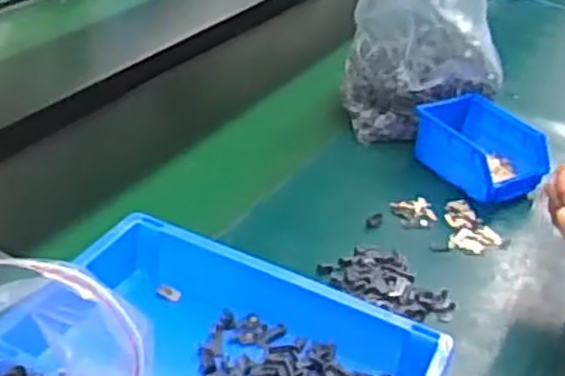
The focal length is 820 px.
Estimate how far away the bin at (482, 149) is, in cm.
102.7
